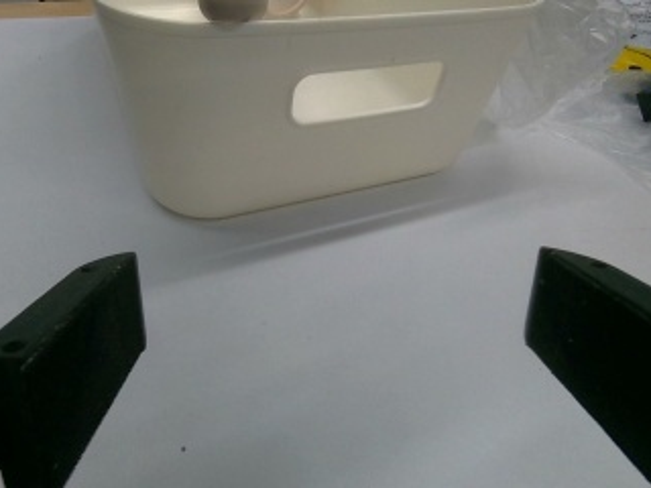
[request] Please report the distance between the lens and pixel column 519, row 401. [mm] Answer in JSON.
[reply] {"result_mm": 171}
[request] How far is pixel column 519, row 401 to pixel column 135, row 234 (mm)? Answer in JSON.
[reply] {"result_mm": 174}
[request] Assess if pixel column 611, row 116 is at a larger distance from the camera than pixel column 293, row 51. Answer in JSON.
[reply] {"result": true}
